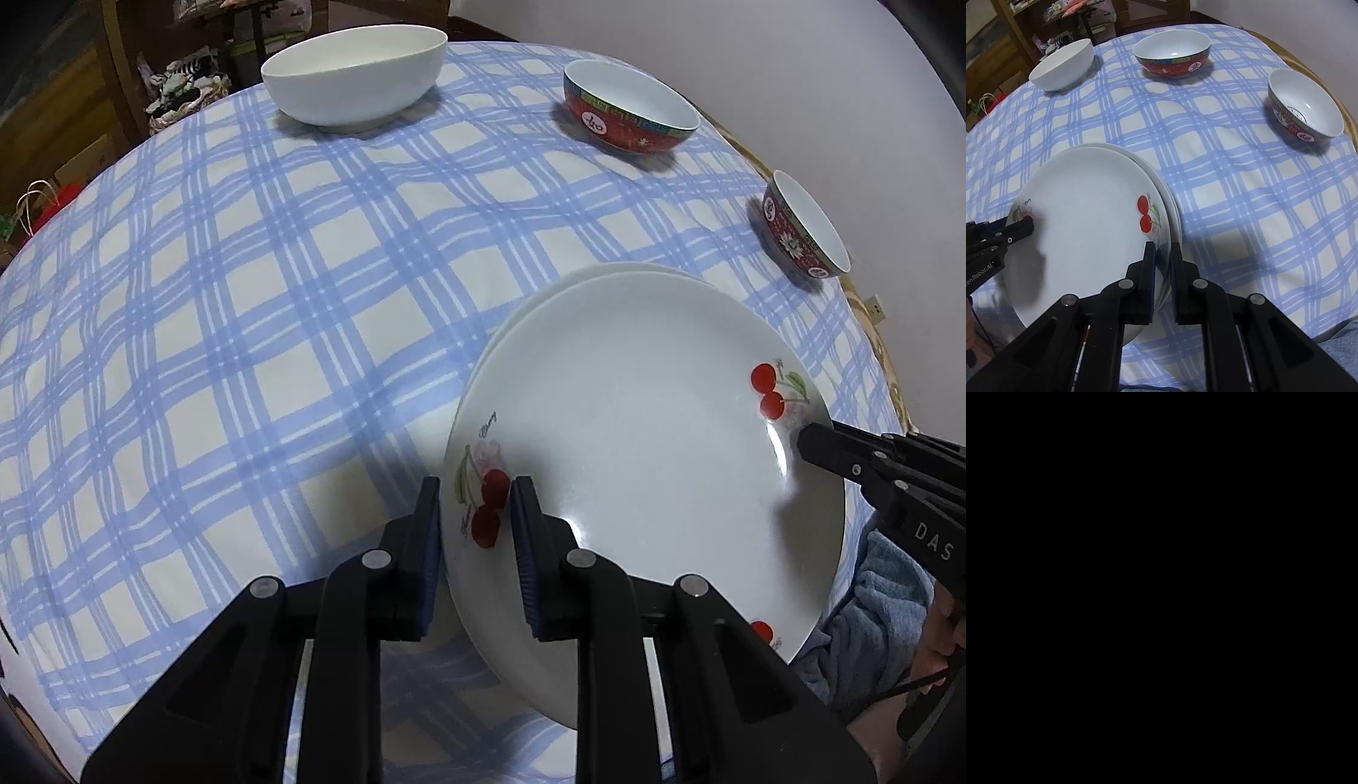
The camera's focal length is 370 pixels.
<question>Distance to the surface at x=378, y=187 exceeds distance to the surface at x=465, y=504 by how much? Report lengths in meters.</question>
<answer>0.064</answer>
<question>Please determine whether the blue-checked cloth at pixel x=210, y=362 is closer to the camera than the surface at x=632, y=136.</question>
<answer>yep</answer>
<question>distance from the blue-checked cloth at pixel x=210, y=362 to the surface at x=632, y=136? Report lengths in meters.</question>
<answer>0.289</answer>
<question>Let me know the depth of the surface at x=223, y=237. Report lengths in meters.</question>
<answer>0.158</answer>
<question>How much further from the camera does the surface at x=582, y=258 appear to be than the surface at x=621, y=275? Report lengths in meters.</question>
<answer>0.049</answer>
<question>Estimate how far from the lens the surface at x=689, y=449 is. Report lengths in meters.</question>
<answer>0.147</answer>
<question>Compute the norm of the vector from the surface at x=621, y=275 to the surface at x=689, y=449. Report lengths in meters.</question>
<answer>0.083</answer>
